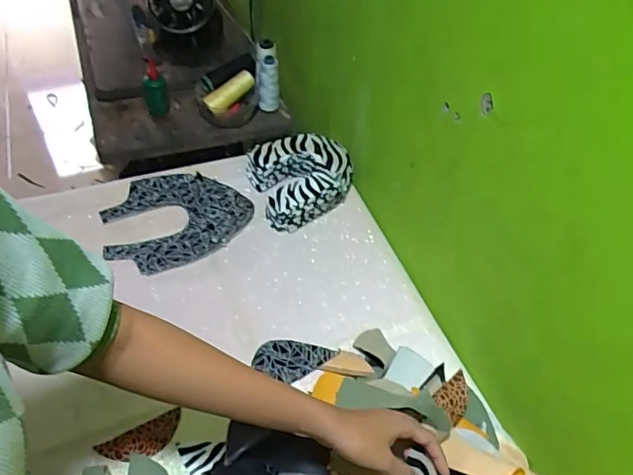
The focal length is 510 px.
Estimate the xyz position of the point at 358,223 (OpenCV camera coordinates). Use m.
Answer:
(0.074, -0.025, 0.881)

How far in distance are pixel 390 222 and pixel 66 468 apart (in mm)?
575

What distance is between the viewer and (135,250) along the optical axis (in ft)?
2.572

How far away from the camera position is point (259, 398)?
46.6 cm

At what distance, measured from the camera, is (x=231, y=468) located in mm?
590

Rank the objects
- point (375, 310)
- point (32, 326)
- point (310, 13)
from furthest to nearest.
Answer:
1. point (310, 13)
2. point (375, 310)
3. point (32, 326)

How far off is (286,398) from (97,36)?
926mm

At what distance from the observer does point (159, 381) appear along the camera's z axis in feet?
1.448

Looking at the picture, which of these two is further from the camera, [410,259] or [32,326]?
[410,259]

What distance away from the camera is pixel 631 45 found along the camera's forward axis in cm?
43.8

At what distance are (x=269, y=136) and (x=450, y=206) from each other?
41.2 cm

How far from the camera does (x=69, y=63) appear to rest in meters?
1.948

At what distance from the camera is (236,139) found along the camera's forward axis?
1.003 metres

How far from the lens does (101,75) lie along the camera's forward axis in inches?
40.05

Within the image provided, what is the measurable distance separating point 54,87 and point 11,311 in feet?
6.696

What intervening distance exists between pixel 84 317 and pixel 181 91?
2.501ft

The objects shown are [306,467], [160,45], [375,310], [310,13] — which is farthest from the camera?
[160,45]

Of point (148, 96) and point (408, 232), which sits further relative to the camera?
point (148, 96)

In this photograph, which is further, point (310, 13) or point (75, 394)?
point (310, 13)

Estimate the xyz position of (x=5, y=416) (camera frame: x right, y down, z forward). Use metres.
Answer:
(-0.173, 0.100, 0.282)

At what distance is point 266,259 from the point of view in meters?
0.814

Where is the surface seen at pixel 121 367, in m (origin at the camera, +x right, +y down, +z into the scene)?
(-0.164, 0.109, 0.426)

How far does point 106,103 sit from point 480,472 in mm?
895
